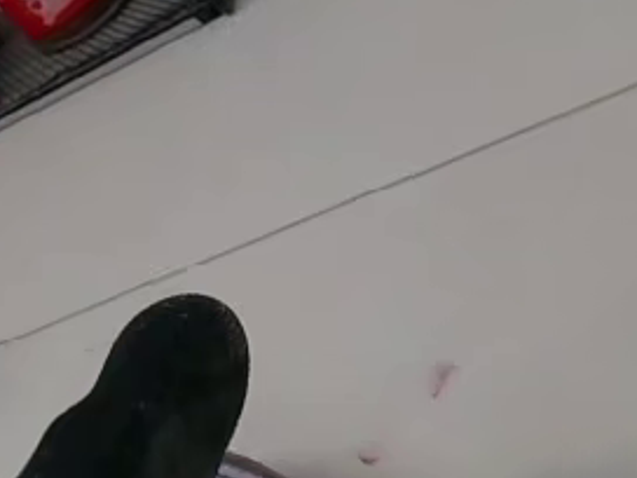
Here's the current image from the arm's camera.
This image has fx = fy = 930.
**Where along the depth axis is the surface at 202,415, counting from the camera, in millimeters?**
About 93mm.

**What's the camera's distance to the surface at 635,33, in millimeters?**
About 249mm.

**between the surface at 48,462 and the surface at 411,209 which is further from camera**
The surface at 411,209.

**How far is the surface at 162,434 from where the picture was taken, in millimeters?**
About 82mm.

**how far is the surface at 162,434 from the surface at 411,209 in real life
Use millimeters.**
About 167mm.

